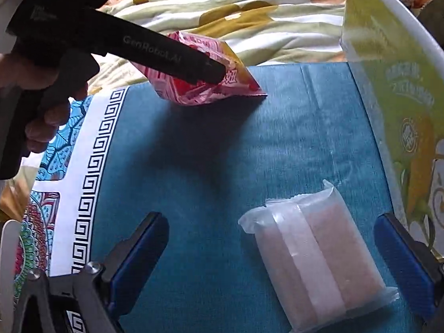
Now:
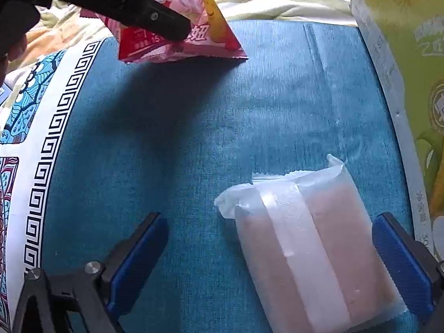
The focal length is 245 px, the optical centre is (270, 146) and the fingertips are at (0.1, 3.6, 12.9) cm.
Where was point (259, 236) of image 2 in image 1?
[273, 245]
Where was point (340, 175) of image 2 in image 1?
[331, 195]
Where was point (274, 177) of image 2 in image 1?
[282, 200]
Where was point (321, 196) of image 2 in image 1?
[317, 213]
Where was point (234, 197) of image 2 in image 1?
[253, 216]
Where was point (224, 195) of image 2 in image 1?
[245, 216]
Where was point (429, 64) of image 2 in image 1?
[397, 102]
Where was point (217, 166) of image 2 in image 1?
[238, 194]
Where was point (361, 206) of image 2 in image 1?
[349, 218]
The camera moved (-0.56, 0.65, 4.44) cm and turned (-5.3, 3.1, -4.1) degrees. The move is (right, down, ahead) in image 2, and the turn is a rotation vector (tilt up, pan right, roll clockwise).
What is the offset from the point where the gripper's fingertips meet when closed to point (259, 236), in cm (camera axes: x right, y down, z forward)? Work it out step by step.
Same point in image 1: (273, 245)
Lens distortion: too large to triangulate
Estimated depth ~ 10.7 cm
Right of the camera ~ -0.5 cm
Down from the camera ~ 4.2 cm
From the fingertips = (right, down, depth) - fingertips = (-0.5, 4.2, 10.7) - (0.1, 3.6, 12.9) = (-0.6, 0.6, -2.2) cm
Between the fingers? yes
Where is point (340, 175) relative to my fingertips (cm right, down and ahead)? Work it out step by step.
Same point in image 1: (331, 195)
Lens distortion: small
Corrected for the turn = (331, 195) rotated by (5.3, -3.1, 4.1) degrees = (314, 175)
Shift in x = 314 - 340 = -26 px
Pixels from centre = 314 - 270 = 44 px
Depth = (focal length * move right - pixels from centre * move ahead) / shift = (245 * (-0.56) - 44 * 4.44) / (-26) = (-137.2 - 195.36) / (-26) = -332.56 / (-26) = 12.8 cm
Right of the camera ~ 3.8 cm
Down from the camera ~ 1.6 cm
From the fingertips = (right, down, depth) - fingertips = (3.8, 1.6, 12.8) - (0.1, 3.6, 12.9) = (3.7, -2.0, -0.1) cm
Between the fingers? no
